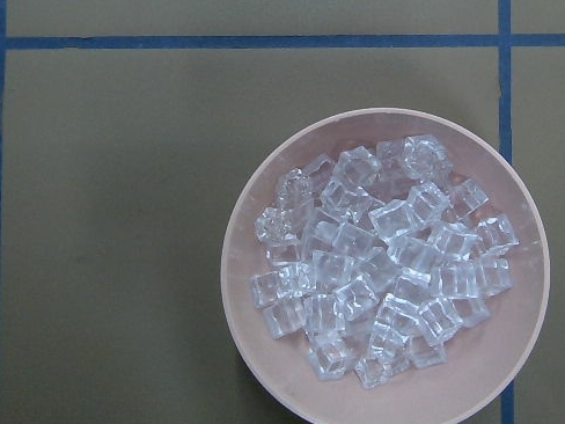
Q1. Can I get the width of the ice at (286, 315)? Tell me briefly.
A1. Approximately 2.7 centimetres.

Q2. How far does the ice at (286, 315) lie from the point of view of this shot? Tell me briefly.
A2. About 37.0 centimetres from the camera.

